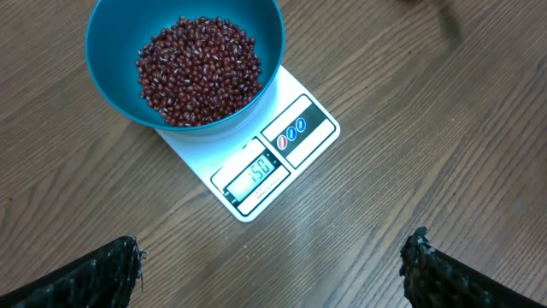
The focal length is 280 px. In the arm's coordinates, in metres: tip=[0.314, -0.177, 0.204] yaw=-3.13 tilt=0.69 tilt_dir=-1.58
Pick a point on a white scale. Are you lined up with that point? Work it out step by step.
White scale: at (248, 161)
Where the gripper would land if it went straight down: (268, 232)
Offset right in the image ≈ -0.023 m
Offset up in the image ≈ 0.074 m
Image right, in the arm's axes = (cos(yaw), sin(yaw)) = (cos(-3.13), sin(-3.13)) = (-1.000, -0.012)
Image up, in the arm's axes = (-sin(yaw), cos(yaw)) = (0.012, -1.000)
Move = offset right · image right + offset up · image up = -0.023 · (-1.000, -0.012) + 0.074 · (0.012, -1.000) = (0.024, -0.074) m
Goal = tip + move = (0.314, -0.177) + (0.024, -0.074) = (0.338, -0.251) m
Distance to move = √(0.024² + (-0.074)²) = 0.078 m
Lined up (within 0.02 m)? 0.078 ≥ 0.02, so no
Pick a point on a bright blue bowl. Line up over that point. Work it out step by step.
Bright blue bowl: at (126, 20)
Where the gripper would land if it went straight down: (268, 232)
Offset right in the image ≈ -0.141 m
Offset up in the image ≈ 0.196 m
Image right, in the arm's axes = (cos(yaw), sin(yaw)) = (cos(-3.13), sin(-3.13)) = (-1.000, -0.012)
Image up, in the arm's axes = (-sin(yaw), cos(yaw)) = (0.012, -1.000)
Move = offset right · image right + offset up · image up = -0.141 · (-1.000, -0.012) + 0.196 · (0.012, -1.000) = (0.143, -0.194) m
Goal = tip + move = (0.314, -0.177) + (0.143, -0.194) = (0.457, -0.371) m
Distance to move = √(0.143² + (-0.194)²) = 0.241 m
Already lined up (within 0.02 m)? 0.241 ≥ 0.02, so no
